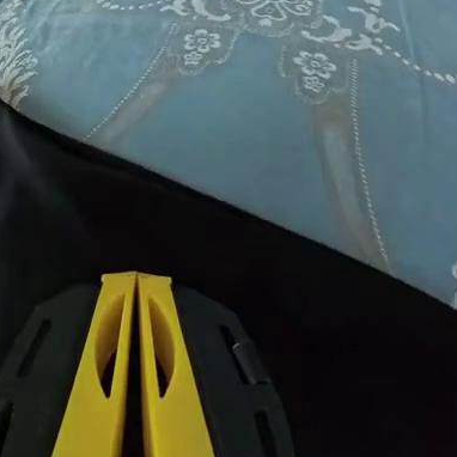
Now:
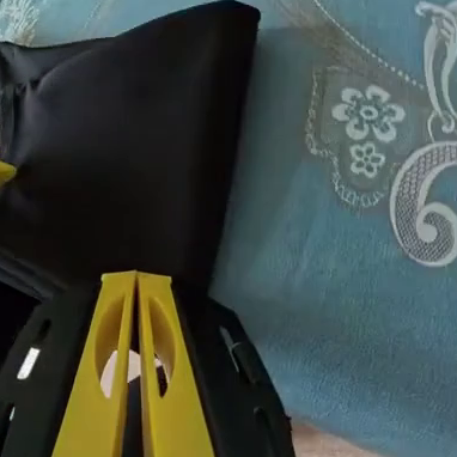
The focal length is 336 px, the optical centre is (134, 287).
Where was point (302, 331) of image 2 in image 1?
out of view
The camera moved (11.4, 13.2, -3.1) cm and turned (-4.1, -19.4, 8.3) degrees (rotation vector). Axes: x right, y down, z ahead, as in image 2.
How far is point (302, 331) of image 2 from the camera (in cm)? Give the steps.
Match in image 1: out of view, so can't triangulate
Estimated depth ≈ 18.9 cm
